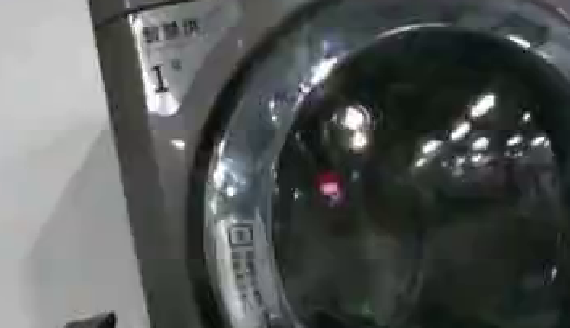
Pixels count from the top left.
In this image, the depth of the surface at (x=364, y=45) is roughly 24.6 inches.
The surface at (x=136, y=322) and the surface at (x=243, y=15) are 39.3 inches apart.
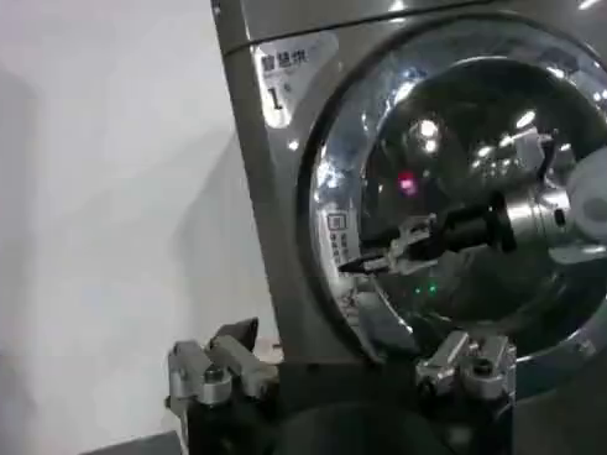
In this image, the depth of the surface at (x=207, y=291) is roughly 56.4 inches.
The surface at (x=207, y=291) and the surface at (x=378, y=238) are 39.2 inches apart.
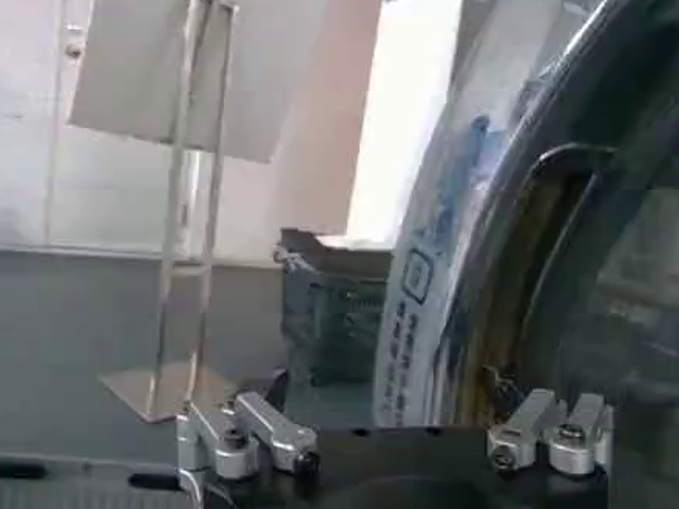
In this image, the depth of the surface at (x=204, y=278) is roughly 54.7 inches.
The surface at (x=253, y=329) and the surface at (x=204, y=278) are 24.7 inches apart.
